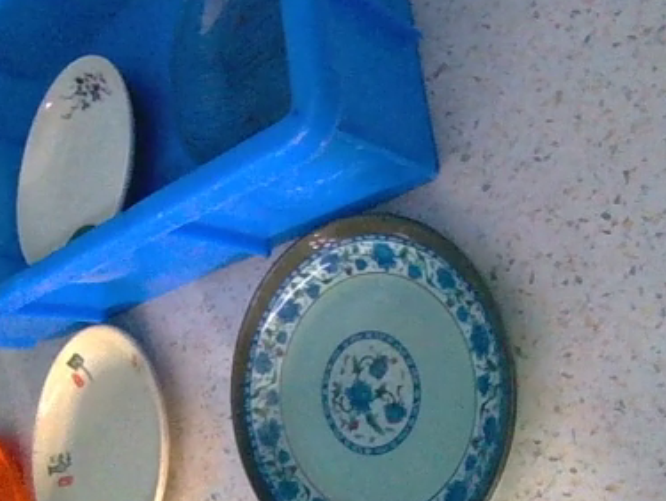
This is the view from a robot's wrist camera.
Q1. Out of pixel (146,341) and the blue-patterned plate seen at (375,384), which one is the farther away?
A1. Pixel (146,341), I'd say.

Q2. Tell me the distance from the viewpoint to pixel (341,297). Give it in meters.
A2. About 0.322 m.

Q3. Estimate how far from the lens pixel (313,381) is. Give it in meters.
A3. Roughly 0.326 m.

